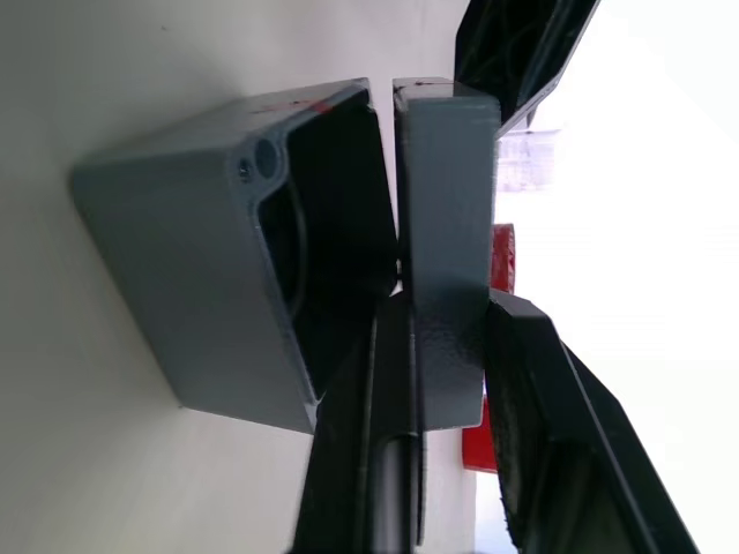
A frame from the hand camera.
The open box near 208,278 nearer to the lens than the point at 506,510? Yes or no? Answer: No
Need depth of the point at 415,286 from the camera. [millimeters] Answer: ~86 mm
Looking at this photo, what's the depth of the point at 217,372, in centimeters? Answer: ~11.2 cm
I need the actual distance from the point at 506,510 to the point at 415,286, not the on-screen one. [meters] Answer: ~0.041 m
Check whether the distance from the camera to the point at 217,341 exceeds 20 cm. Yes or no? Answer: No
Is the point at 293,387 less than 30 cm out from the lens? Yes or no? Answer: Yes
